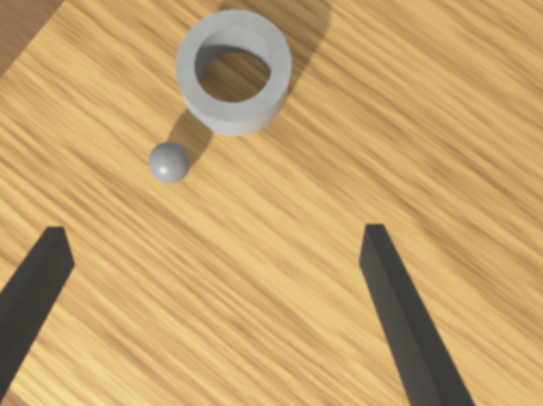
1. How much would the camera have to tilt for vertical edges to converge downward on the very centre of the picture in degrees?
approx. 9°
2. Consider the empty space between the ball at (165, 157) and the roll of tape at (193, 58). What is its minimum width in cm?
approx. 3.4 cm
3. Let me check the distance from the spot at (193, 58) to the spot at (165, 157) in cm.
approx. 10.0 cm
